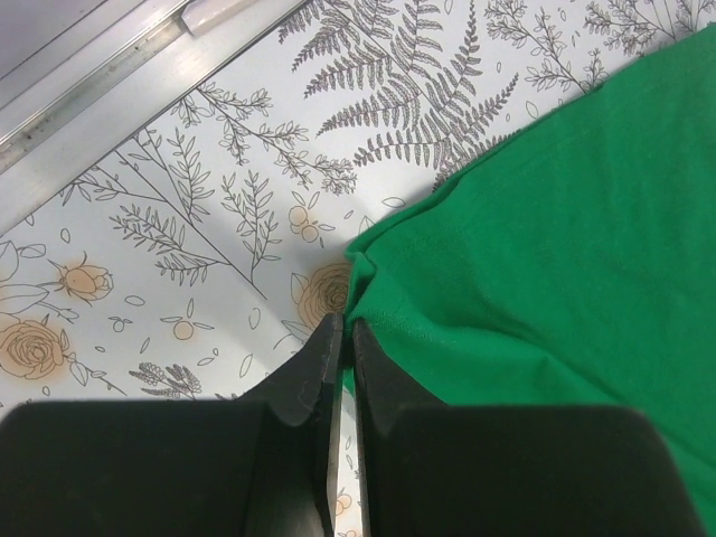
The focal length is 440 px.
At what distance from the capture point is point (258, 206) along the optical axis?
207mm

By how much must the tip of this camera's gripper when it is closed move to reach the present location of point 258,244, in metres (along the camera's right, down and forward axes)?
(-0.042, -0.031, 0.060)

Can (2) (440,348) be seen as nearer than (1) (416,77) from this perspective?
No

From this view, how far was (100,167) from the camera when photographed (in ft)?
0.610

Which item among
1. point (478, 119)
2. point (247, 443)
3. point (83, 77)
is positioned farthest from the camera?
point (478, 119)

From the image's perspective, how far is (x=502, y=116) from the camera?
0.230m

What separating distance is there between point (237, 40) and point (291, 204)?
78 mm

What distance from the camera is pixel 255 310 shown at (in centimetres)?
21.5

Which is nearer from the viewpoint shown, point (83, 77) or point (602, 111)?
point (83, 77)

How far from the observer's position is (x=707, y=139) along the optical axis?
0.263 metres

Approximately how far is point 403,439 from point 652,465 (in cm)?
1.7

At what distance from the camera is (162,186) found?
0.636ft

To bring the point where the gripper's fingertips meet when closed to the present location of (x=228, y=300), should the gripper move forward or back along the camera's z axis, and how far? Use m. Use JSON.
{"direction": "forward", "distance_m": 0.062}

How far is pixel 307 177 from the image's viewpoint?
0.210 meters

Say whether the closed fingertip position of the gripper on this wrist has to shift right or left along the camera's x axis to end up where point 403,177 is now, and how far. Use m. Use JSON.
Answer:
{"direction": "right", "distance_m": 0.029}

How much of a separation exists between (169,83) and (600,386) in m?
0.311

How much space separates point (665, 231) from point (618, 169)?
5.8cm

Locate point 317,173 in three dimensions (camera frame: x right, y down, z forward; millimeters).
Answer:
(-15, -47, 211)

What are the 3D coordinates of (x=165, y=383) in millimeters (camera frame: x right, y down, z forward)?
(-89, 53, 210)

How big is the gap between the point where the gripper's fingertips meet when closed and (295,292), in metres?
0.074

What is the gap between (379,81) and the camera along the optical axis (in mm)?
210

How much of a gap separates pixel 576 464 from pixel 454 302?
21.7 cm

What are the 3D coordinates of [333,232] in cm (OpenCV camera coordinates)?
(-0.8, -2.0, 21.8)

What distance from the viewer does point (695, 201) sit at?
0.890 ft

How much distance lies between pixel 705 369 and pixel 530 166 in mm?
216

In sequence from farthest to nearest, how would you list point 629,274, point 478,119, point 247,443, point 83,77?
point 629,274, point 478,119, point 83,77, point 247,443

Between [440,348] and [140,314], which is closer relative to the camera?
[140,314]
